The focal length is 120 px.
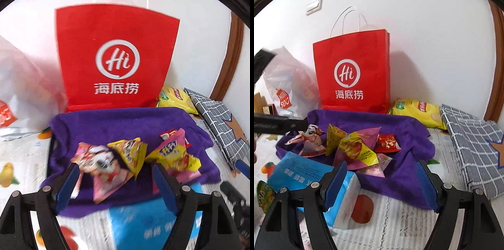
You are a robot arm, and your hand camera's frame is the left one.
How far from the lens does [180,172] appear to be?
181mm

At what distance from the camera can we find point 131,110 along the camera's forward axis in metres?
0.286

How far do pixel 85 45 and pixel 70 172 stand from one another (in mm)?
198

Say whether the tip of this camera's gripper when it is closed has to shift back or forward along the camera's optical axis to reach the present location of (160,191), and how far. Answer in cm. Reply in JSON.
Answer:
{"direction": "back", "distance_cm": 4.1}

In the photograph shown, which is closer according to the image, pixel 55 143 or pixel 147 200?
pixel 147 200

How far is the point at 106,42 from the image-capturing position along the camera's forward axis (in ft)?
0.560

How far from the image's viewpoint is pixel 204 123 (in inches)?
13.95

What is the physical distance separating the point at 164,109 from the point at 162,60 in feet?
0.445

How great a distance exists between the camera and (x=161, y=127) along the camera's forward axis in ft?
0.982

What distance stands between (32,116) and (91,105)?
0.459ft

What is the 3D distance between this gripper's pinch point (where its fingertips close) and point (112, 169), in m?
0.034

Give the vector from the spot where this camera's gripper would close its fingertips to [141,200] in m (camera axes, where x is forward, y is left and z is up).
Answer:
(0.011, -0.035, -0.059)

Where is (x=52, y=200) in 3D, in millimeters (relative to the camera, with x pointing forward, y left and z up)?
(56, 48, -50)

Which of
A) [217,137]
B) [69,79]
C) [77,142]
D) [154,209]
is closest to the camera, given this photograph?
[154,209]

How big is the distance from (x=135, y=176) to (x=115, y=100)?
0.558 ft

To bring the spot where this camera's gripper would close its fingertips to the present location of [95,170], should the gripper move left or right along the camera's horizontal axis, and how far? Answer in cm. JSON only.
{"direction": "left", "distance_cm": 2.9}

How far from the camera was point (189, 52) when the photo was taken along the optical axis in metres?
0.335

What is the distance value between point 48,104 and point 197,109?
1.495ft

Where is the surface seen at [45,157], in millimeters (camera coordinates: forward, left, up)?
(203, 168, -65)

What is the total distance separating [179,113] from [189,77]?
0.235m

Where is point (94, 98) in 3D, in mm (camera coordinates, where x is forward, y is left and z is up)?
(254, 67, 59)

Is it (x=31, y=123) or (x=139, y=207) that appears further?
(x=31, y=123)

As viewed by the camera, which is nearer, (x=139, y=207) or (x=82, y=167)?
(x=139, y=207)

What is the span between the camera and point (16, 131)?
0.653ft

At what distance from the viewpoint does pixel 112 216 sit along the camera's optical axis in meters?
0.110

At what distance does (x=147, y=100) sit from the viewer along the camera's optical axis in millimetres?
285

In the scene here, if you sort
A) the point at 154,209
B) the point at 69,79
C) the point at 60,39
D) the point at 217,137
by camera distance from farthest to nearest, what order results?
the point at 217,137
the point at 69,79
the point at 60,39
the point at 154,209
